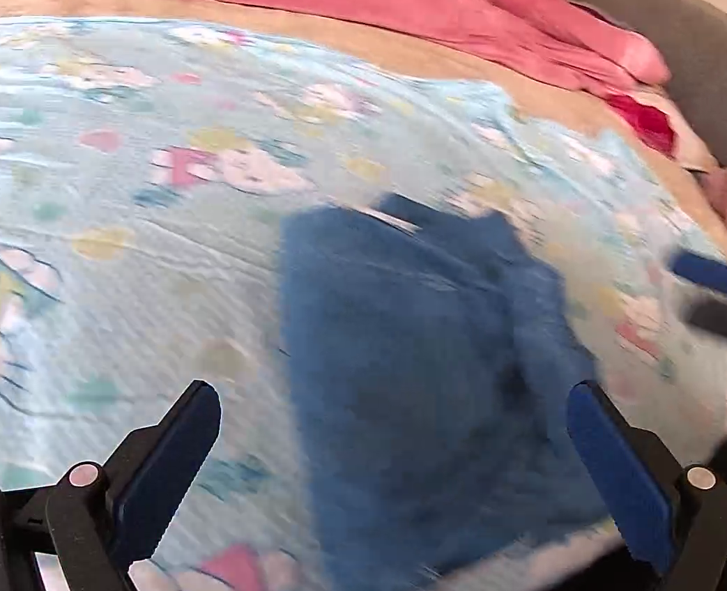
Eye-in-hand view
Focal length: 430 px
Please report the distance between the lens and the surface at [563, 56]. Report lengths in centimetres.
It's 95.9 centimetres away.
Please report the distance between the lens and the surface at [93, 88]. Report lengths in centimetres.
It's 29.4 centimetres away.
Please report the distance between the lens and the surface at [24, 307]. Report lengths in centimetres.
It's 16.8 centimetres away.
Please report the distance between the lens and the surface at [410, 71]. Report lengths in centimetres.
It's 55.6 centimetres away.
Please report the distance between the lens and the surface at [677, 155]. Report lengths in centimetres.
It's 93.3 centimetres away.
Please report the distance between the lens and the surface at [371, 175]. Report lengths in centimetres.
It's 34.4 centimetres away.
